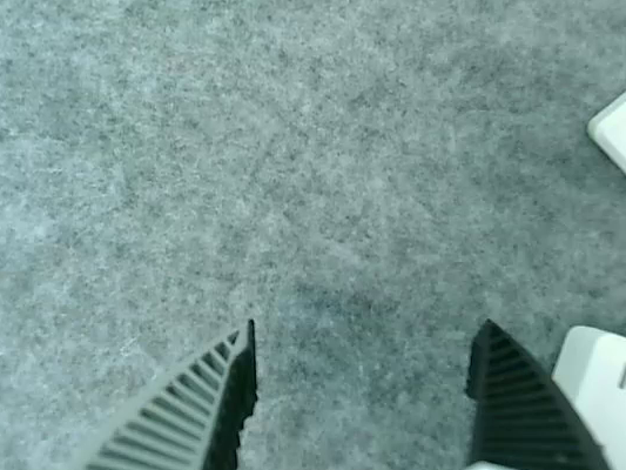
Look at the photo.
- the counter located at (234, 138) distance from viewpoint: 0.159 meters.
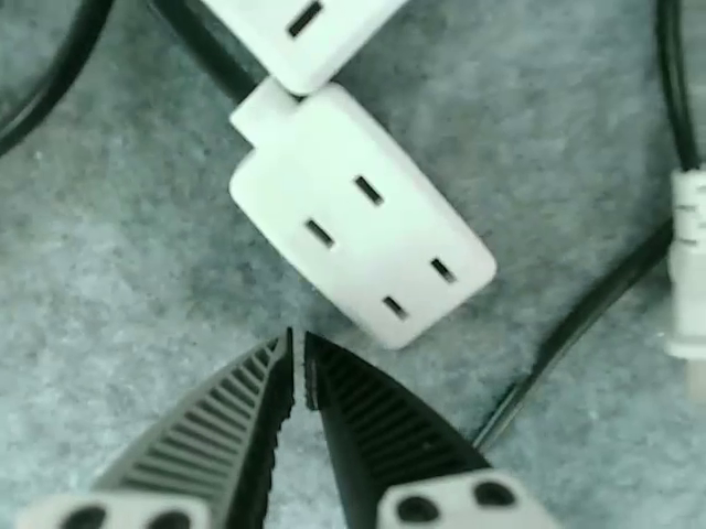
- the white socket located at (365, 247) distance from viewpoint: 0.094 meters.
